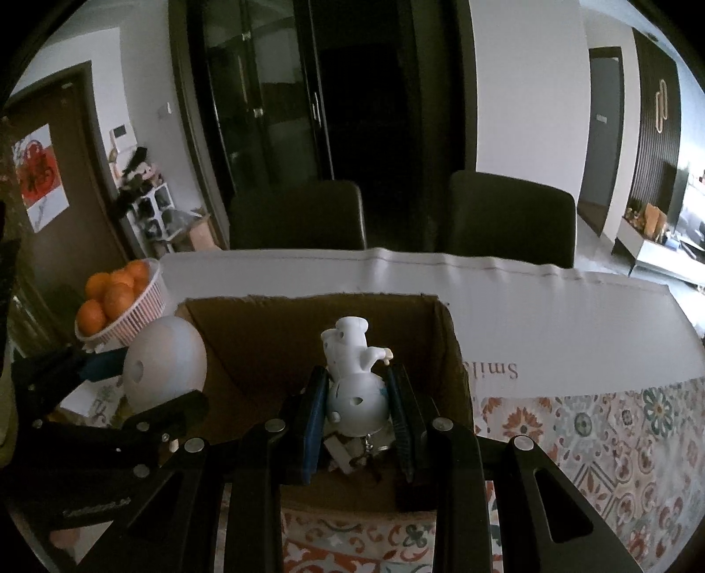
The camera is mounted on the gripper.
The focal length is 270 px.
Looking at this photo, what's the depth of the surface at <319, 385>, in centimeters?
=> 9.9
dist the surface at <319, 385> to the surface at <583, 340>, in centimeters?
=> 41.7
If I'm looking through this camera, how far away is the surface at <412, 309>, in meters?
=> 0.200
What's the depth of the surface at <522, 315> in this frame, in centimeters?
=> 36.3
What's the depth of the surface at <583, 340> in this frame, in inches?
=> 12.0
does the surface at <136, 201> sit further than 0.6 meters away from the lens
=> Yep
